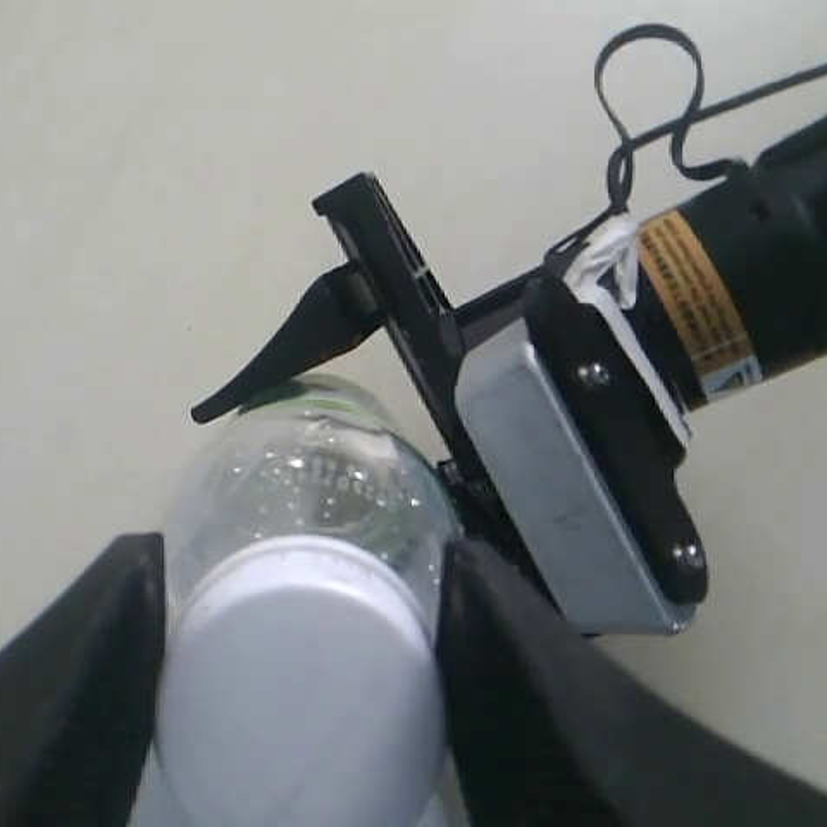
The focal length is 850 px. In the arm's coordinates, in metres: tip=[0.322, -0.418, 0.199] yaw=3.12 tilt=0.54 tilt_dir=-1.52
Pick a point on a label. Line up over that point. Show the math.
Label: at (686, 279)
Going straight down, the gripper lands at: (329, 557)
Gap right in the image ≈ 0.100 m
Gap up in the image ≈ 0.079 m
Image right, in the arm's axes = (cos(yaw), sin(yaw)) = (cos(3.12), sin(3.12)) = (-1.000, 0.022)
Image up, in the arm's axes = (-sin(yaw), cos(yaw)) = (-0.022, -1.000)
Move = gap right * image right + gap up * image up = 0.100 * (-1.000, 0.022) + 0.079 * (-0.022, -1.000) = (-0.102, -0.077) m
Goal = tip + move = (0.322, -0.418) + (-0.102, -0.077) = (0.220, -0.495) m
Length of the move = sqrt((-0.102)^2 + (-0.077)^2) = 0.128 m
Lined up before the move (within 0.02 m)? 0.128 >= 0.02, so no
